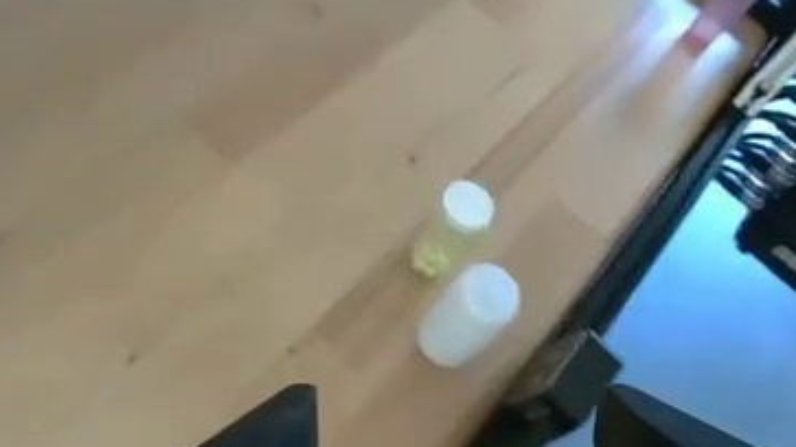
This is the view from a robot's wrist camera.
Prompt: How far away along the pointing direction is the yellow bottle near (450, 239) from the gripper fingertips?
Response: 25.6 cm

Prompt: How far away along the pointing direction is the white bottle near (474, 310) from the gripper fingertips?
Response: 20.7 cm

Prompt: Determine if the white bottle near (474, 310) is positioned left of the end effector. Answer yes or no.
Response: No

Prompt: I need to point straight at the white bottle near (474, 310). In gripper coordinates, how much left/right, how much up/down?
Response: 2.9 cm to the right / 6.0 cm down

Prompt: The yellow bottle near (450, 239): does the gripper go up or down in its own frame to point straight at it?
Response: Down

